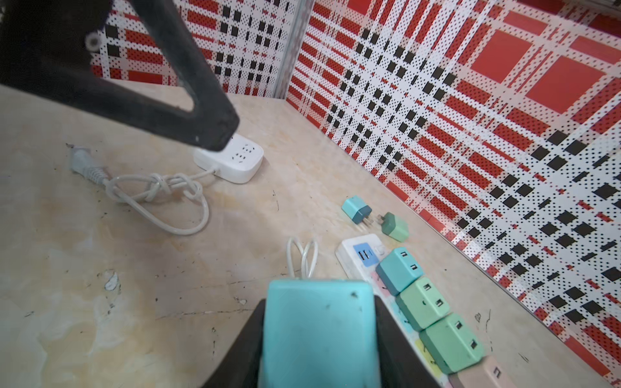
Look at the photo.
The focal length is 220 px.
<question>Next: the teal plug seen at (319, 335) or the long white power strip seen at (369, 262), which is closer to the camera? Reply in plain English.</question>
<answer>It's the teal plug.</answer>
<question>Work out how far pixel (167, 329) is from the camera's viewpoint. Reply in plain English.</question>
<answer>Pixel (167, 329) sits about 0.190 m away.</answer>
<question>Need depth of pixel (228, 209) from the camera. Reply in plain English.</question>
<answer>Around 0.315 m.</answer>
